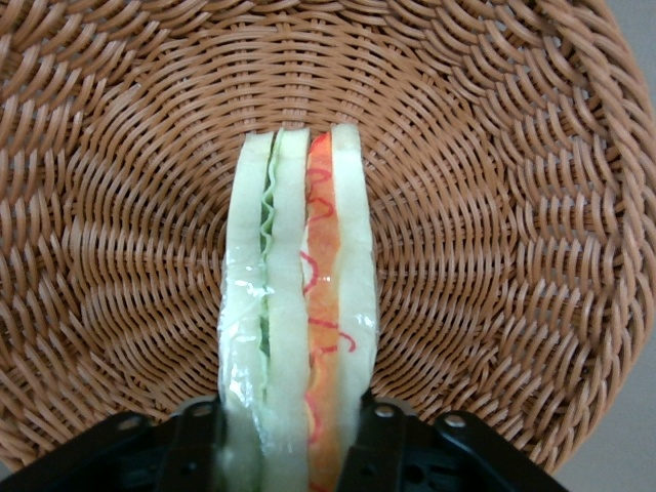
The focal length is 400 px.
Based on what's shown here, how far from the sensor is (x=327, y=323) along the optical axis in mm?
125

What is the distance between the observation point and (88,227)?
7.28 inches

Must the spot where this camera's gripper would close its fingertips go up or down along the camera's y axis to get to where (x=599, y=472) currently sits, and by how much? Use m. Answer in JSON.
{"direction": "down", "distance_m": 0.080}

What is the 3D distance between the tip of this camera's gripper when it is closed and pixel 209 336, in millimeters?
63

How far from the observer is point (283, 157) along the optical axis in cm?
14.6

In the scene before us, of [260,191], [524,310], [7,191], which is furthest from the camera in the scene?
[524,310]

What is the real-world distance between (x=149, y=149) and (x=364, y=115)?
9.7 centimetres

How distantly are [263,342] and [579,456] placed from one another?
223 mm

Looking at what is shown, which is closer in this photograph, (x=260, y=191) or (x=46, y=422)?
(x=260, y=191)

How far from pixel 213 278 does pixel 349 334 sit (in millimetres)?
97

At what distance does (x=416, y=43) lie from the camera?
167mm

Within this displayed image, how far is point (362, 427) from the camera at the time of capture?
11.1cm

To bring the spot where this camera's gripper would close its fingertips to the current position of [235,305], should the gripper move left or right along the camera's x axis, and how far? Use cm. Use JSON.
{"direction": "left", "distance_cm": 1.8}

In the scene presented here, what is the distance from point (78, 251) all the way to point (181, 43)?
10.7 centimetres

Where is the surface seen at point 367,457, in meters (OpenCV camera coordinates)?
(0.008, 0.047, 0.090)

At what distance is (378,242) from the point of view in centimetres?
19.4

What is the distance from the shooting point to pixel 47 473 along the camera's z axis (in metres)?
0.09

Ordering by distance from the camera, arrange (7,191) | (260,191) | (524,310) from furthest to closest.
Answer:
1. (524,310)
2. (7,191)
3. (260,191)

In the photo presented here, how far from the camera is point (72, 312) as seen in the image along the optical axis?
19.7cm

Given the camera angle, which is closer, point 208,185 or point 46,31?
point 46,31

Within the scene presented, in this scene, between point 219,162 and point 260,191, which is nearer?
point 260,191

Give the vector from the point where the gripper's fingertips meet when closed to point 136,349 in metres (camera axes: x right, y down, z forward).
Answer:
(-0.087, -0.003, 0.039)

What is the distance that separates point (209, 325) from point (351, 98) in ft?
0.42

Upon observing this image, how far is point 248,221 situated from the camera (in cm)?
13.5

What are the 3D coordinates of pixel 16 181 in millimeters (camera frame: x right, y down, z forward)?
(-131, -29, 165)

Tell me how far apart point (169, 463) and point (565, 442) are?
0.543 feet

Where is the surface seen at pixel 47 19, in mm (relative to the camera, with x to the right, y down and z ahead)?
(-101, -82, 141)
